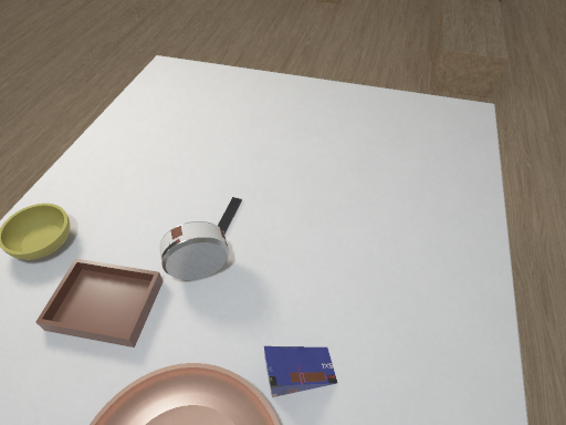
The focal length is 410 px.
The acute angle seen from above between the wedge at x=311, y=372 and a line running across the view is 12 degrees.
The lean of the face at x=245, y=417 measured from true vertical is 66 degrees.
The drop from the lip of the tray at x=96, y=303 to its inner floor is 1.8 centimetres.
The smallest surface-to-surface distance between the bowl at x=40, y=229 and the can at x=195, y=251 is 14.7 centimetres.
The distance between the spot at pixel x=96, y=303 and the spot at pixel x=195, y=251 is 14.8 centimetres.
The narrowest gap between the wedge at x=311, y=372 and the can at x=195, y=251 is 13.0 centimetres.
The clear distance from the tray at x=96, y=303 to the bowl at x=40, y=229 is 3.6 centimetres.
